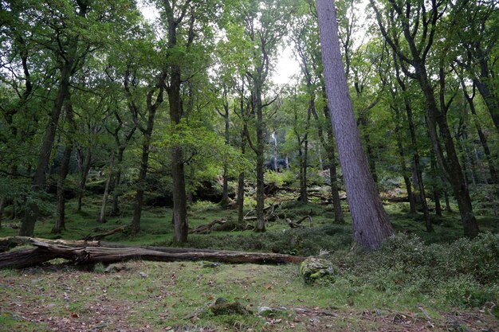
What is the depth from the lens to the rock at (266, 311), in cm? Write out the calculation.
Edges: (257, 311), (276, 311)
True size across the line of sight ≈ 26.6 cm
Size in pixels = 276 - 257 = 19 px
Focal length ≈ 300 px
Distance from the camera = focal length * true size / size in pixels = 300 * 26.6 / 19 = 420.0 cm
